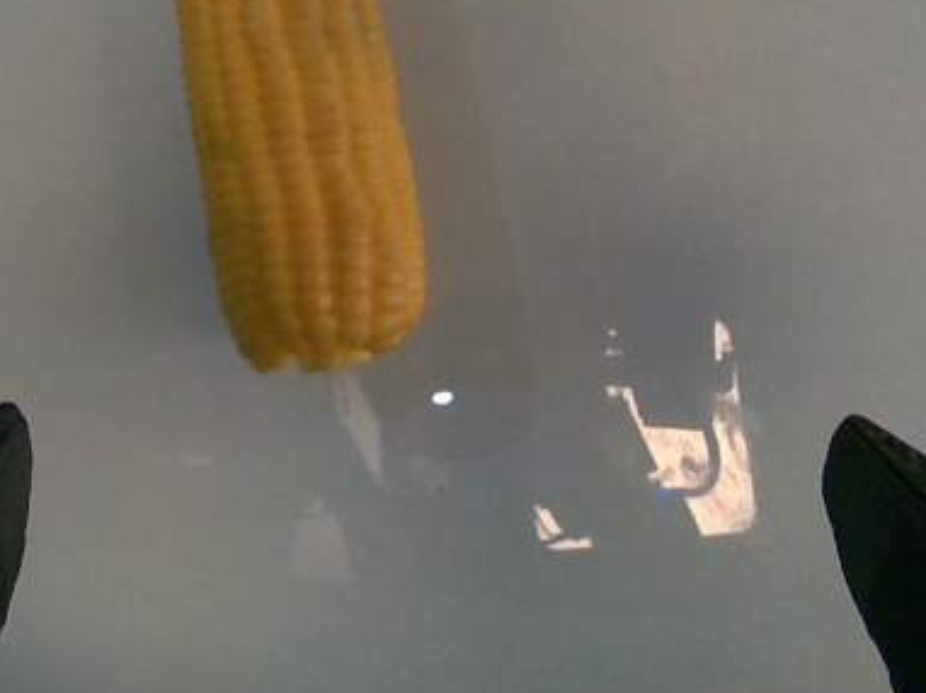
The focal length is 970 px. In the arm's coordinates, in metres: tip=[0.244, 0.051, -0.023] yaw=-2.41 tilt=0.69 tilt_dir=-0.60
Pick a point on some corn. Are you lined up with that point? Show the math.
Corn: pixel (292, 37)
Going straight down, the gripper lands at: (482, 399)
Error right in the image ≈ -0.037 m
Error up in the image ≈ 0.077 m
Image right, in the arm's axes = (cos(yaw), sin(yaw)) = (cos(-2.41), sin(-2.41)) = (-0.744, -0.668)
Image up, in the arm's axes = (-sin(yaw), cos(yaw)) = (0.668, -0.744)
Move = error right × image right + error up × image up = -0.037 × (-0.744, -0.668) + 0.077 × (0.668, -0.744) = (0.079, -0.033) m
Target = tip + move = (0.244, 0.051) + (0.079, -0.033) = (0.323, 0.018) m
Length of the move = √(0.079² + (-0.033)²) = 0.086 m
Lined up (within 0.02 m)? 0.086 ≥ 0.02, so no
